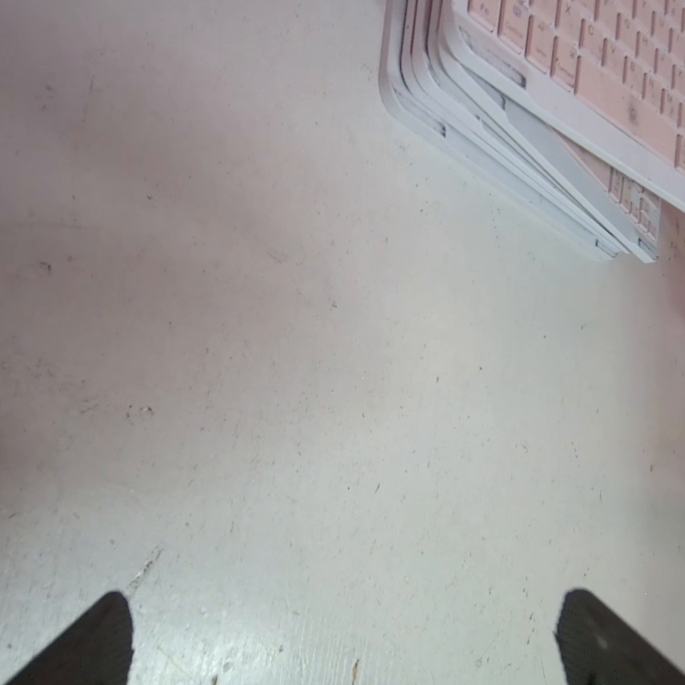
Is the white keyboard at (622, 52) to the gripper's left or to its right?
right
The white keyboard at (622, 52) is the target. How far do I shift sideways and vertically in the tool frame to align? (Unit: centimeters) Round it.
14 right, then 11 up
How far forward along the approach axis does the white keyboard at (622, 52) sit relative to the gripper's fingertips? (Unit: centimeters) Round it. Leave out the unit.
21
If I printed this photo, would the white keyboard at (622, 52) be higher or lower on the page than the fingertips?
higher
